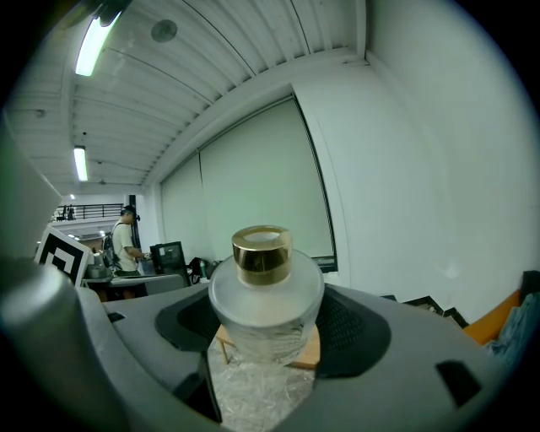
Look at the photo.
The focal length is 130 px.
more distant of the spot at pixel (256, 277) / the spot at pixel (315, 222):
the spot at pixel (315, 222)
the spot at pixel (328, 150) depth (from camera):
40.4 inches
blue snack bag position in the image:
not found
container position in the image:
(265, 290)
